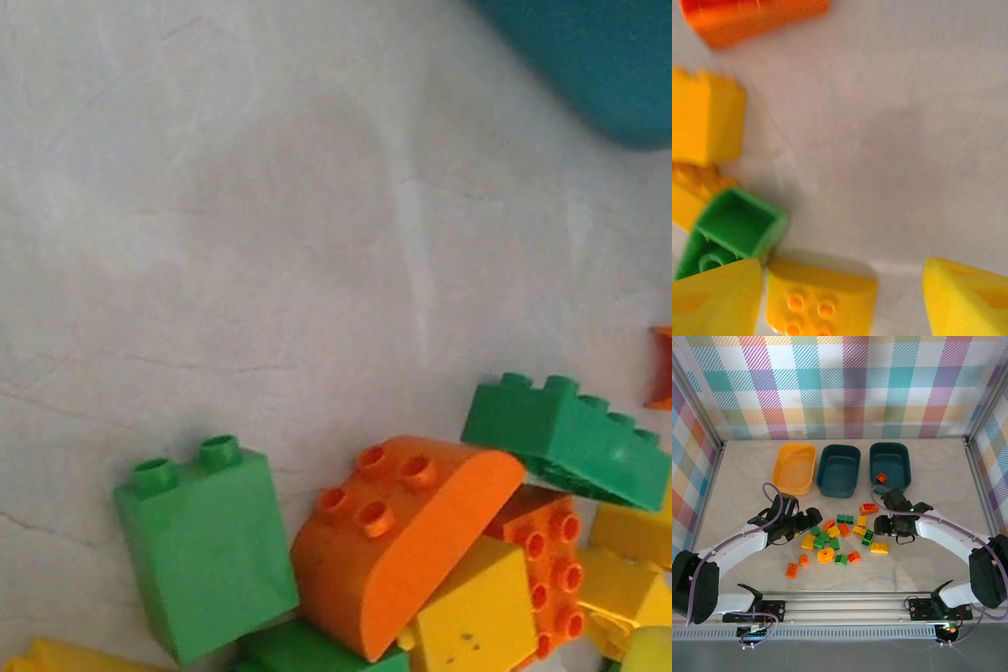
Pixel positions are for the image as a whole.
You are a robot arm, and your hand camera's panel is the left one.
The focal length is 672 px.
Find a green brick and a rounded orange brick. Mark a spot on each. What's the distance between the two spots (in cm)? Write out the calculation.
Green brick: pixel (208, 546), depth ≈ 14.3 cm
Rounded orange brick: pixel (403, 537), depth ≈ 15.2 cm
Difference across the image ≈ 4.3 cm
Depth difference = 15.2 - 14.3 = 0.9 cm
Straight-line distance = sqrt(difference across the image^2 + depth difference^2) = sqrt(4.3^2 + 0.9^2) = 4.4 cm
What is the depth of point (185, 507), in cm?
13.9
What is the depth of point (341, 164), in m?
0.17
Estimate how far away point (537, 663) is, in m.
0.24
